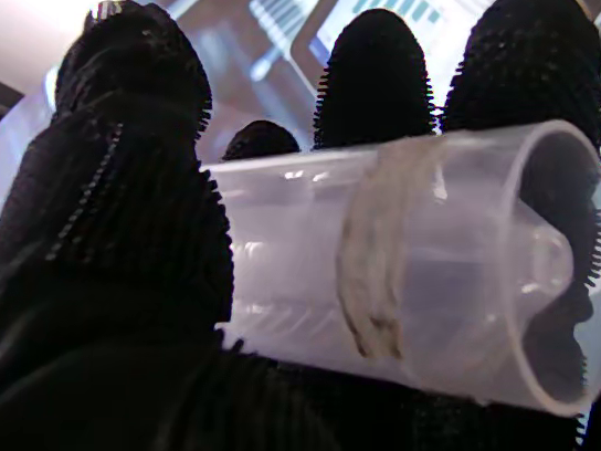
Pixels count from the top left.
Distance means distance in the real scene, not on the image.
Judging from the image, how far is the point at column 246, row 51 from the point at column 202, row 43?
Estimated: 10.1 cm.
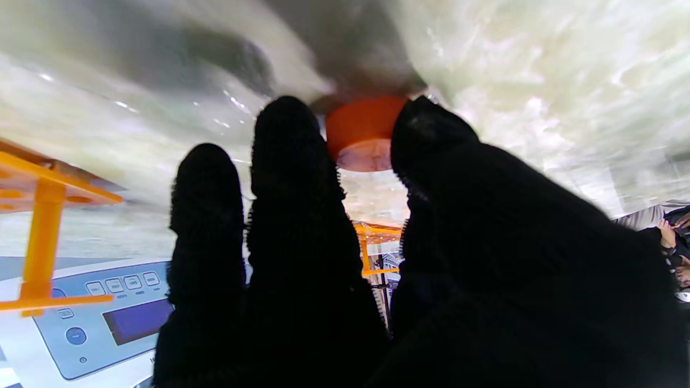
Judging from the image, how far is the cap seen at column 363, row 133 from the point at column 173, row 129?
Estimated: 6.4 cm.
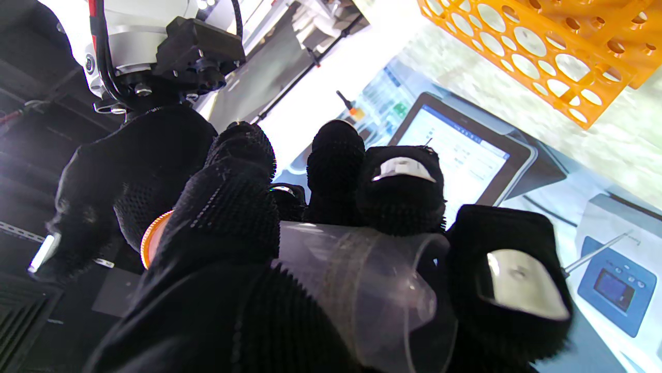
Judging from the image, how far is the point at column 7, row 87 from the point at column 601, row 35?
Estimated: 360.6 cm.
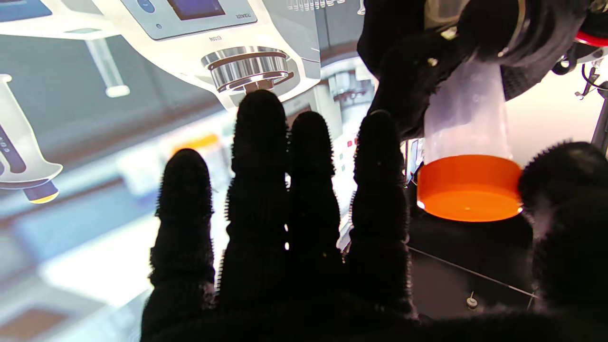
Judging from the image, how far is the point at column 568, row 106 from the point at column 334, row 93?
Estimated: 284.2 cm.
